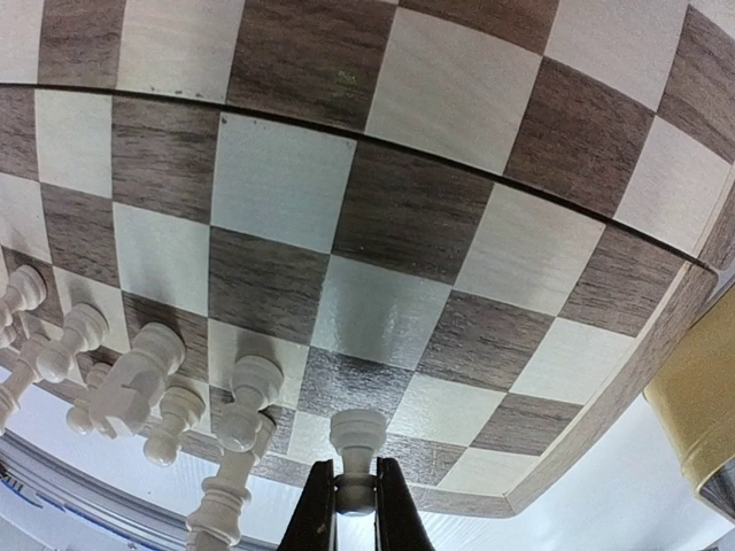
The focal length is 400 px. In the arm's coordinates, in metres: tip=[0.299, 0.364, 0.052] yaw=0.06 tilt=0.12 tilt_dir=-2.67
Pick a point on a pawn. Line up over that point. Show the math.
Pawn: at (85, 326)
Spot straight below the gripper: (356, 477)
Gap right in the picture ≈ -0.091 m
Gap up in the picture ≈ 0.025 m
Picture right, in the arm's axes = (cos(yaw), sin(yaw)) = (cos(0.06), sin(0.06)) = (0.998, 0.060)
Picture up, in the arm's axes = (-sin(yaw), cos(yaw)) = (-0.060, 0.998)
Move = gap right · picture right + gap up · picture up = -0.091 · (0.998, 0.060) + 0.025 · (-0.060, 0.998) = (-0.092, 0.019) m
New position = tip + move = (0.299, 0.364) + (-0.092, 0.019) = (0.207, 0.383) m
Distance to move = √((-0.092)² + 0.019²) = 0.094 m
Lined up before the move (within 0.02 m)? 0.094 ≥ 0.02, so no
